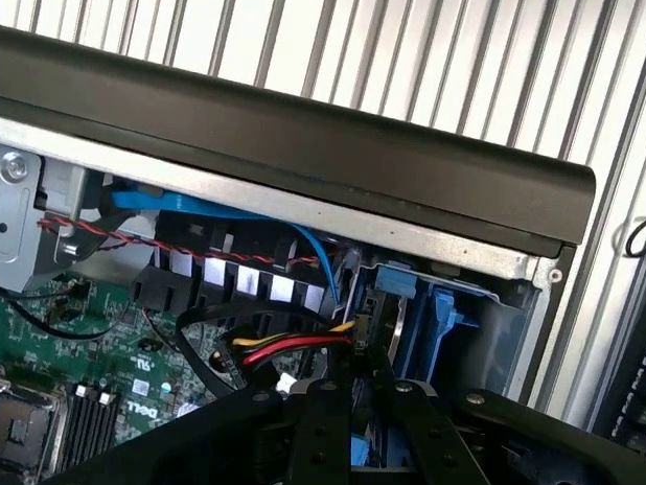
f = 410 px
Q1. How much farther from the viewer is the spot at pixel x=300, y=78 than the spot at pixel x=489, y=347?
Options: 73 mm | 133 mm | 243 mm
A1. 133 mm

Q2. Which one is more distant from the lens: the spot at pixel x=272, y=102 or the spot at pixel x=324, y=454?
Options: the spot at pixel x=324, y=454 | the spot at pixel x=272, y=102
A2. the spot at pixel x=272, y=102

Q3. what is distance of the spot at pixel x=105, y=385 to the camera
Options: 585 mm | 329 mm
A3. 329 mm

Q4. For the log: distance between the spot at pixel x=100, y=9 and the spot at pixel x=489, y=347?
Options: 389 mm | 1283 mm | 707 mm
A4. 389 mm

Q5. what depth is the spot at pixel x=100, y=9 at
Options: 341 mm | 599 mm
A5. 341 mm

